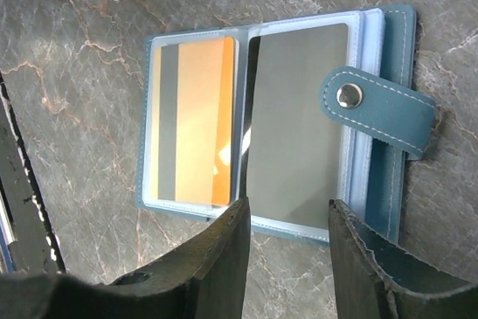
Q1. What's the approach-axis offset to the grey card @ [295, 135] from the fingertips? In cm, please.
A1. 3.4 centimetres

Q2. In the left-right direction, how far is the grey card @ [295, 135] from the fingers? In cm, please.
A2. 0.3 centimetres to the right

